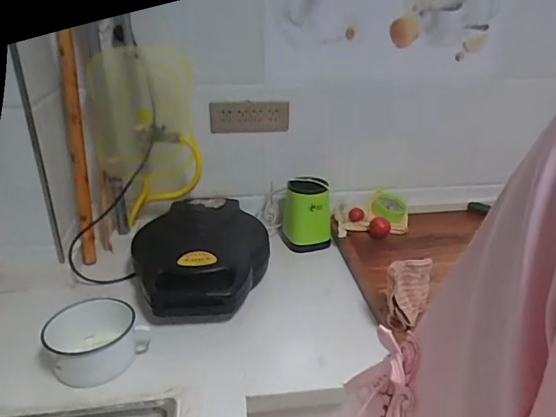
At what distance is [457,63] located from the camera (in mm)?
1298

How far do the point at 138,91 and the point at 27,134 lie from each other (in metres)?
0.25

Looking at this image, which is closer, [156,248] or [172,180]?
[156,248]

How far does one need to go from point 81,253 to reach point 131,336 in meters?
0.38

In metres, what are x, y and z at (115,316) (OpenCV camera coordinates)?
(-0.302, 0.201, 0.847)

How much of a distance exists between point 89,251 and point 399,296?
0.73 m

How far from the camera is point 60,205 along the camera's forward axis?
106.8 cm

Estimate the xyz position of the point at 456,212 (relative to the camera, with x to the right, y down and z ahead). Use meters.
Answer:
(0.554, 0.013, 1.418)

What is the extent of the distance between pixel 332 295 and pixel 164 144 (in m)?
0.53

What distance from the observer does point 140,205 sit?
3.827 ft

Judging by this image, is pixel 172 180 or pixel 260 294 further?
pixel 172 180

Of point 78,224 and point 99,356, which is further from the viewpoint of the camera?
point 78,224

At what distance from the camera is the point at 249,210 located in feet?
4.27

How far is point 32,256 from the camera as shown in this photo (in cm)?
100.1

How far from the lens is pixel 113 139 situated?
1060mm

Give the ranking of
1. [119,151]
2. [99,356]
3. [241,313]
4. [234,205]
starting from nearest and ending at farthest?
[99,356], [241,313], [119,151], [234,205]

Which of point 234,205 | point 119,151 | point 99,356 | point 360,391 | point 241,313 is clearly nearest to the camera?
point 360,391

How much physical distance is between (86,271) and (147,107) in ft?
1.35

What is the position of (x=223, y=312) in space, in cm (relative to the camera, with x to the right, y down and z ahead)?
(-10.8, 20.5, 90.1)

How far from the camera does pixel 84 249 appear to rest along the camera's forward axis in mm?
1102

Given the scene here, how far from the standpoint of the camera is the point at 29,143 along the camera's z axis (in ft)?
2.94

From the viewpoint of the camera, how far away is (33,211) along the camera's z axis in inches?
37.92

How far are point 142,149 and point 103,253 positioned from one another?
292 mm
